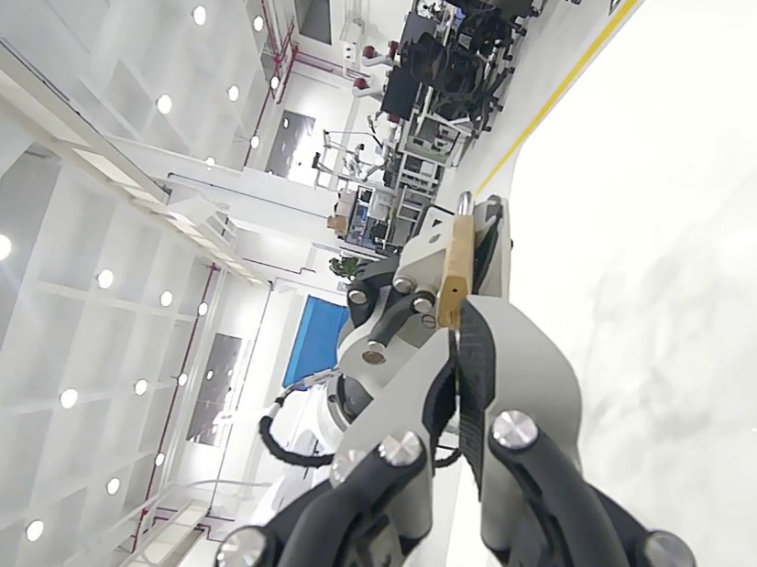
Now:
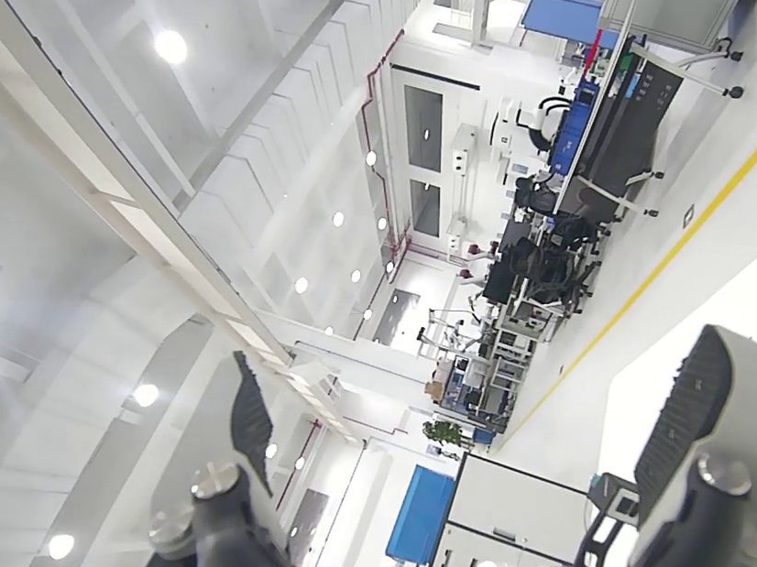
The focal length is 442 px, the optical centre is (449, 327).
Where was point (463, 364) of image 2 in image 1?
[367, 195]
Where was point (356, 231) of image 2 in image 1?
[226, 32]
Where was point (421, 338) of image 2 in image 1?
[317, 166]
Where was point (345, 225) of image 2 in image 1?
[211, 24]
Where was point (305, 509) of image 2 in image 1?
[218, 353]
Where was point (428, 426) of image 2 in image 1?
[335, 262]
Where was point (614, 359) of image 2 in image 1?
[525, 179]
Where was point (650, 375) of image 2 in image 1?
[576, 114]
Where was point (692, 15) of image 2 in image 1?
out of view
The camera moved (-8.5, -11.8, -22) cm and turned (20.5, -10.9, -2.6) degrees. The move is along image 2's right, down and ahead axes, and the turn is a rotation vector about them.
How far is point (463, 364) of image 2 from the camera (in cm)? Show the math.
Same point in image 1: (367, 195)
Lens distortion: small
With the camera's turn undone = (367, 195) rotated by (-20.5, 10.9, 2.6) degrees = (457, 357)
Shift in y = 357 - 364 = -7 px, too small to triangulate
Depth by eye ≈ 604.8 cm
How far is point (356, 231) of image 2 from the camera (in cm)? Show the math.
Same point in image 1: (226, 32)
Lens distortion: too large to triangulate
Depth by eye ≈ 654.7 cm
